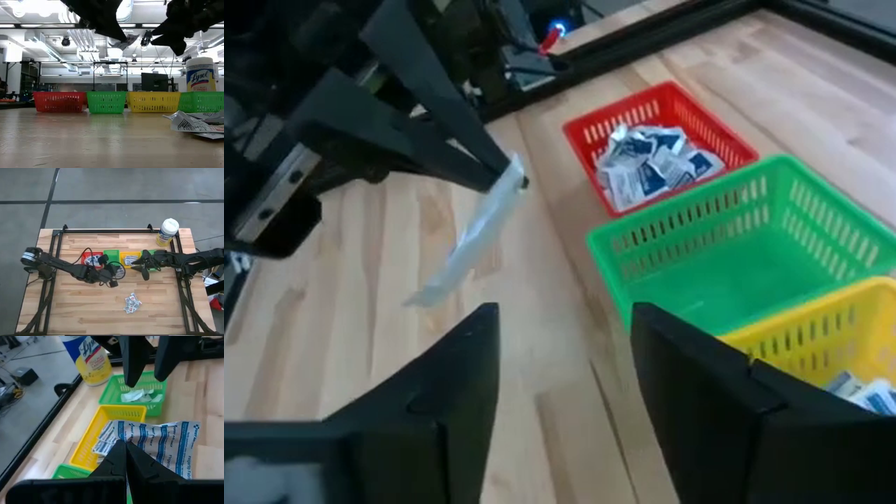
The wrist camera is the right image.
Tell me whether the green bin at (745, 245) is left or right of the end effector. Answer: right
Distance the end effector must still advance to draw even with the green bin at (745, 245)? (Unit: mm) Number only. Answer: 221
